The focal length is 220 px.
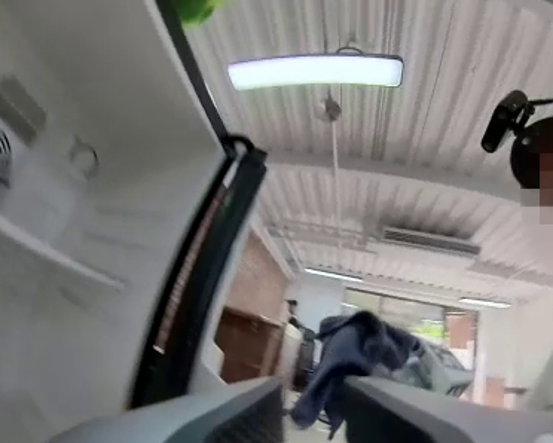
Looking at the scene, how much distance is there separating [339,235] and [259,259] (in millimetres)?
1387

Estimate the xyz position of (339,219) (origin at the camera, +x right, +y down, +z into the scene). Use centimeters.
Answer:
(88.3, -4.7, 311.4)

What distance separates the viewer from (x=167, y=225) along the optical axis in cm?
25.4

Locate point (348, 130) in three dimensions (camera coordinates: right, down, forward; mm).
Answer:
(666, -903, 2100)

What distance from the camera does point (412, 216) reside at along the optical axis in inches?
105.39

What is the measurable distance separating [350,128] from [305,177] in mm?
898

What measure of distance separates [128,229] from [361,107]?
210.2cm

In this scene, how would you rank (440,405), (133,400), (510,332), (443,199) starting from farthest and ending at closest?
(510,332), (443,199), (133,400), (440,405)

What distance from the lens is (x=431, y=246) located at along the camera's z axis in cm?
258.3

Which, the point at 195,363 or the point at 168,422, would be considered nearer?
the point at 168,422

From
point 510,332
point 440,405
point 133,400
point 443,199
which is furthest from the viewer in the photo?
point 510,332

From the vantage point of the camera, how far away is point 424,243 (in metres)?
2.637

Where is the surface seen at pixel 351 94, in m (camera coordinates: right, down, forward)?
(0.597, -1.107, 1.800)

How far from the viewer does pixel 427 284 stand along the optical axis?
12.529 ft

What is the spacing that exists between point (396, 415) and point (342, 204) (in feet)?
10.135

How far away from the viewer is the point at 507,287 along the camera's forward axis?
2678 mm

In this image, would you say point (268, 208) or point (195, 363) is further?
point (268, 208)

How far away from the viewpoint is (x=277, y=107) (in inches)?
86.77

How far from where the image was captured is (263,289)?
12.978 feet

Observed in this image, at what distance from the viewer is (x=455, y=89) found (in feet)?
4.494

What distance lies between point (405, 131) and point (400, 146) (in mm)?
175

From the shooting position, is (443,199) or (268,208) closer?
(443,199)

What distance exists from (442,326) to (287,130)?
179.24 inches
